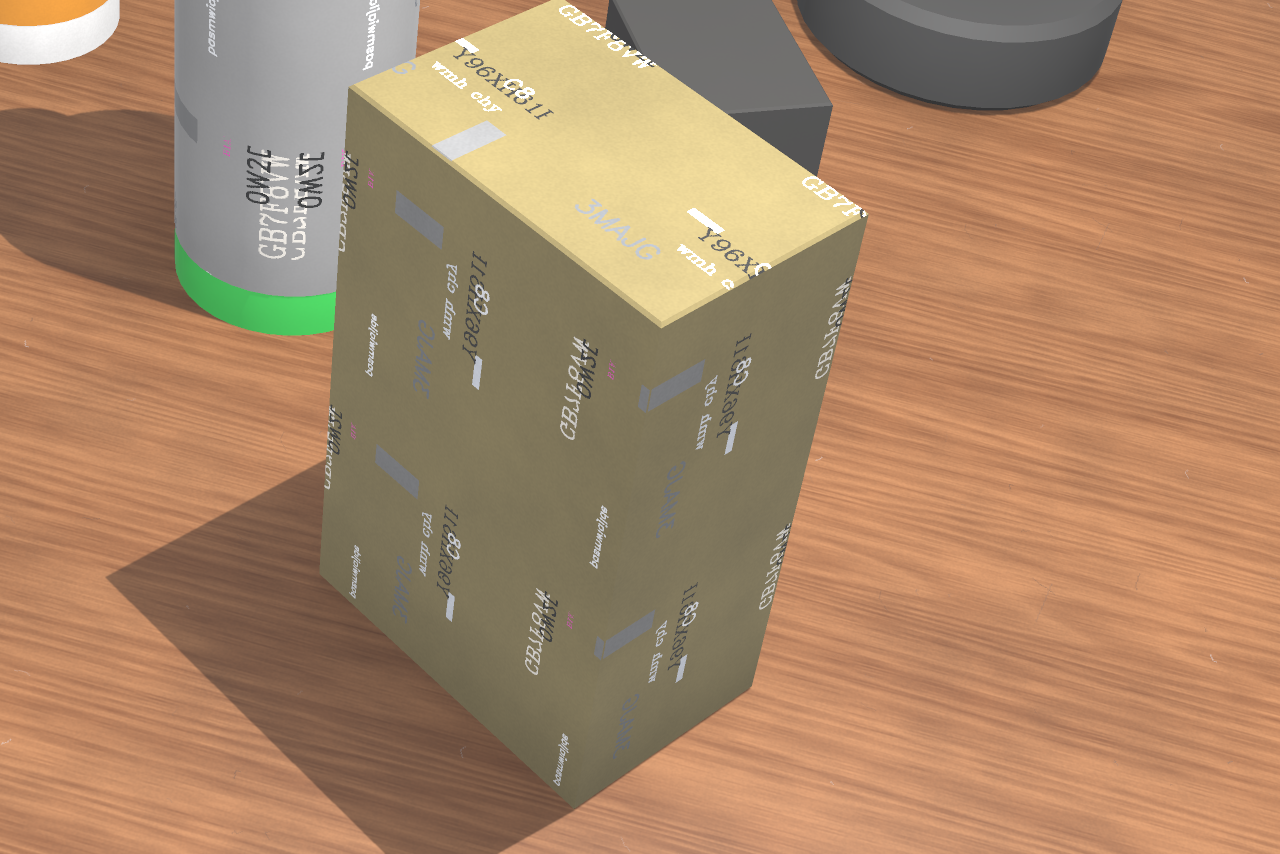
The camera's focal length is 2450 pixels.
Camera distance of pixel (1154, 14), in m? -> 0.898 m
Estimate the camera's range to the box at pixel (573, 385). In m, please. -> 0.522 m
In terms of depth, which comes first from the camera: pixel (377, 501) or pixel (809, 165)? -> Pixel (377, 501)
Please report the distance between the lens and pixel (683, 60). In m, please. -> 0.716 m
